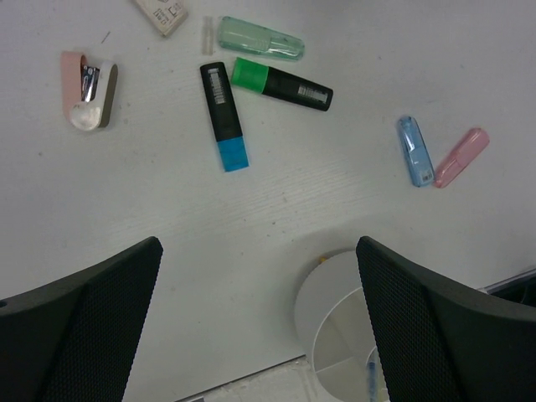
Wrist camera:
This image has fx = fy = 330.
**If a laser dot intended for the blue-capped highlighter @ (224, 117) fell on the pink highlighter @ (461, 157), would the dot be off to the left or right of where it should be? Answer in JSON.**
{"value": "right"}

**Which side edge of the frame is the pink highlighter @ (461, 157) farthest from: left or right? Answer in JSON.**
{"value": "left"}

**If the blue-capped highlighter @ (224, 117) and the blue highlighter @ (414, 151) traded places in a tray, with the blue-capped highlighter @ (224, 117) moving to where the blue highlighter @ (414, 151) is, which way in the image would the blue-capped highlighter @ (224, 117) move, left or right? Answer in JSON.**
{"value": "right"}

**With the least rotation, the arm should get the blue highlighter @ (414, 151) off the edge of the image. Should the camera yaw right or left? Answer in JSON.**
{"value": "left"}

